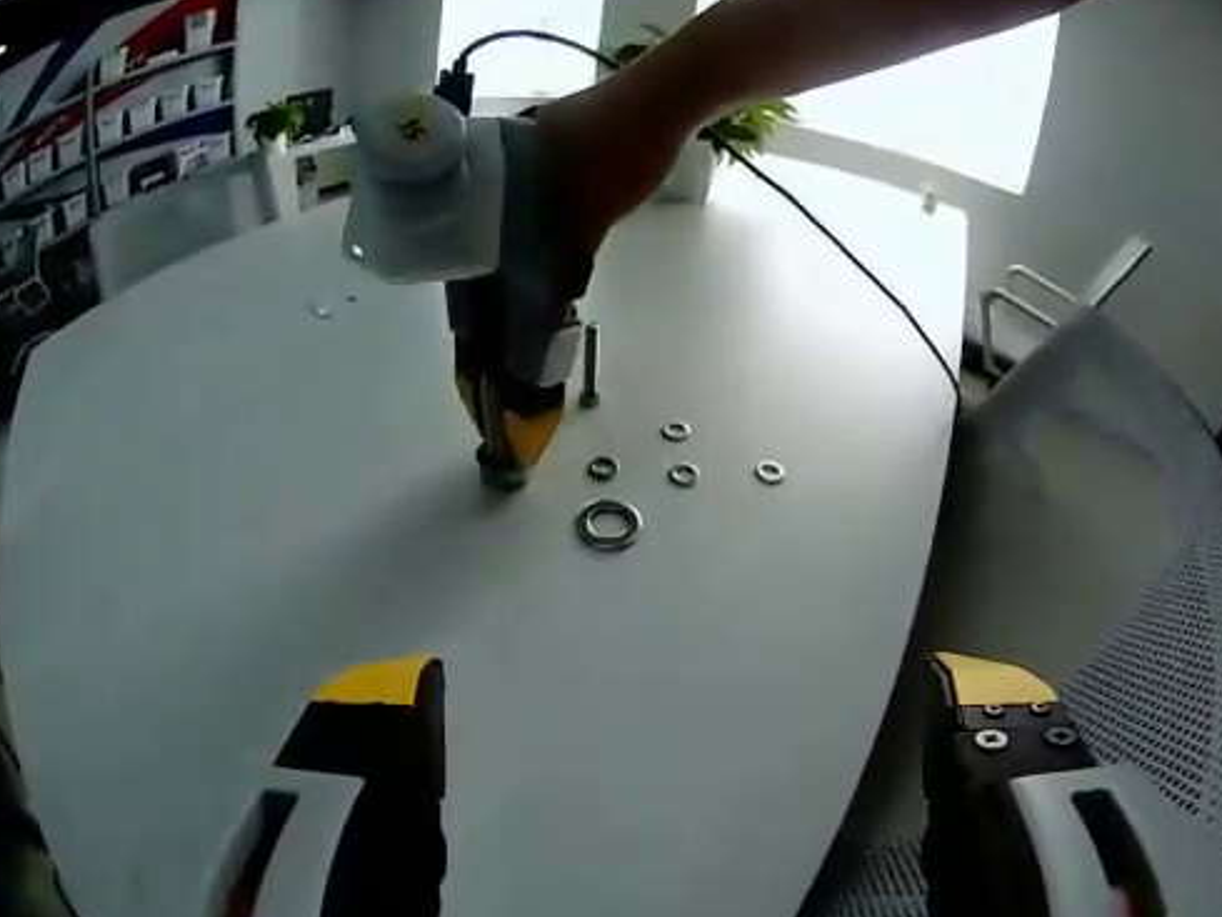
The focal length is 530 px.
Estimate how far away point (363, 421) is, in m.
0.33
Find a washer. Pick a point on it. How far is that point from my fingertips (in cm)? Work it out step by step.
Where the fingertips would meet: at (681, 683), depth ≈ 11.6 cm
Washer: at (608, 543), depth ≈ 27.4 cm
Ahead = object depth − fingertip depth = 27.4 − 11.6 = 15.8 cm
Right of the fingertips ≈ -3.4 cm
Down from the fingertips ≈ -0.2 cm
Total distance = √(ahead² + right² + down²) = √(15.8² + (-3.4)² + (-0.2)²) = 16.2 cm
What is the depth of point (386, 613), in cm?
22.0
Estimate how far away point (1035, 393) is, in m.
0.34
